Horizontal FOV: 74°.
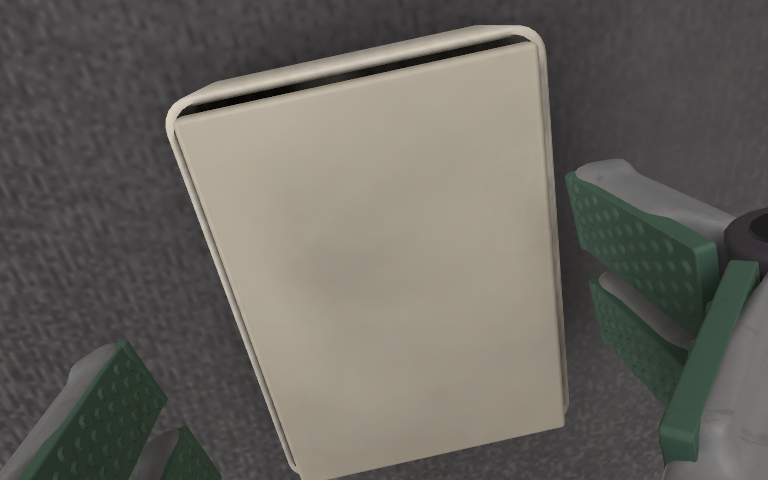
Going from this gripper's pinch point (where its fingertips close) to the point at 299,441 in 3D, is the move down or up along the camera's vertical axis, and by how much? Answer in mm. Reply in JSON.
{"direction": "down", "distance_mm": 52}

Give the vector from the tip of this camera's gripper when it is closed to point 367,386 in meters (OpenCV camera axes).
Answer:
(-0.004, 0.029, 0.058)

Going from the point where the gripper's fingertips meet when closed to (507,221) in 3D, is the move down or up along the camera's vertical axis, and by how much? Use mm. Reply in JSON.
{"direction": "up", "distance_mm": 32}

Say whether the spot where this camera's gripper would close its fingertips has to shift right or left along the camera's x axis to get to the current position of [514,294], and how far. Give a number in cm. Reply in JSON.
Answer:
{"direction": "right", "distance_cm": 4.8}

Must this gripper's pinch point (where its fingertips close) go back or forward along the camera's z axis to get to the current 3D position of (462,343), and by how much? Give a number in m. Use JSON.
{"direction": "forward", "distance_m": 0.054}

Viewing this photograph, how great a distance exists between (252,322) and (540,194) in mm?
106

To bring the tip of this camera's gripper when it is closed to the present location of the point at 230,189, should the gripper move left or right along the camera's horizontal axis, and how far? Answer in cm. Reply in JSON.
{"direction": "left", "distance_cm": 4.5}

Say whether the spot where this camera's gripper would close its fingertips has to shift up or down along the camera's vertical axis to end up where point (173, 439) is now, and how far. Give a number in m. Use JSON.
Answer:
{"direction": "down", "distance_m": 0.026}

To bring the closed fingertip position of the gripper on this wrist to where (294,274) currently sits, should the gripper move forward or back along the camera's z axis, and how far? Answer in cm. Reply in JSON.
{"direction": "forward", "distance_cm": 3.7}

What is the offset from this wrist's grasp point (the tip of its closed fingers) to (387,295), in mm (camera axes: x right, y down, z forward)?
(3, -6, 44)

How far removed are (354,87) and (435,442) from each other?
0.460 feet

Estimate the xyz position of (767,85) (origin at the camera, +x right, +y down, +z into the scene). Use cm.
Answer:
(16.5, -6.7, 22.1)

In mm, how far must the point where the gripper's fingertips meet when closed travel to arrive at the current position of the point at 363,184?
51

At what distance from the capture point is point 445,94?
0.15 meters

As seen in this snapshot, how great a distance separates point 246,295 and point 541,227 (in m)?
0.10

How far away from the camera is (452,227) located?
170mm

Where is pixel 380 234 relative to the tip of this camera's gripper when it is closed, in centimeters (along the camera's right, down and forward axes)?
(0.1, -2.7, 3.5)

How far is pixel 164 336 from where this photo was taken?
24.1 centimetres

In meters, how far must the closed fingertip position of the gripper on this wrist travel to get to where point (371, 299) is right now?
0.04

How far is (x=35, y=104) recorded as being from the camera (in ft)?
0.65
